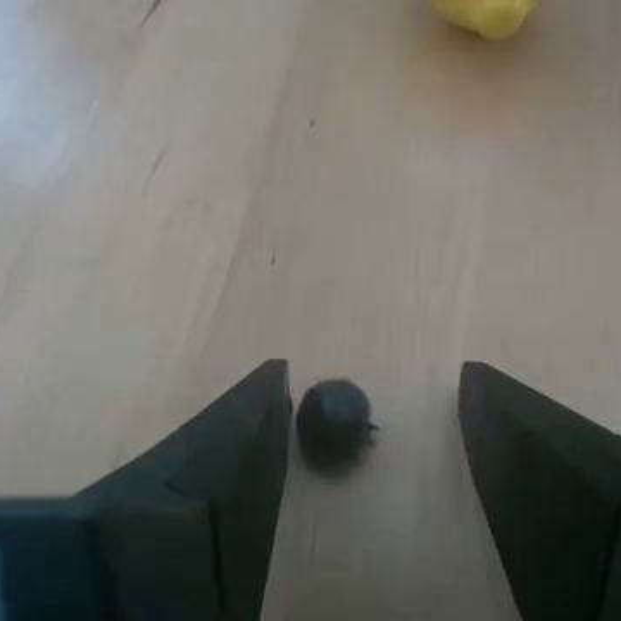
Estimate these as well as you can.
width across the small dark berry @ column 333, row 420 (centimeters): 1.4
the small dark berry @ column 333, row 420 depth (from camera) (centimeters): 10.3
